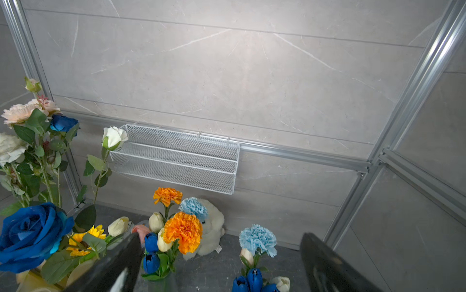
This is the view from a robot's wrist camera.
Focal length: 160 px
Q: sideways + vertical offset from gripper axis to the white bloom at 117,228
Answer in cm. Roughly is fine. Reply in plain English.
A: The in-plane displacement from the gripper axis to the white bloom at 117,228 amounts to 25 cm to the left and 24 cm down.
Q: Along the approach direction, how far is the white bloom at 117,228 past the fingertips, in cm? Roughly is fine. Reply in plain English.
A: The axial distance from the jaws to the white bloom at 117,228 is 20 cm.
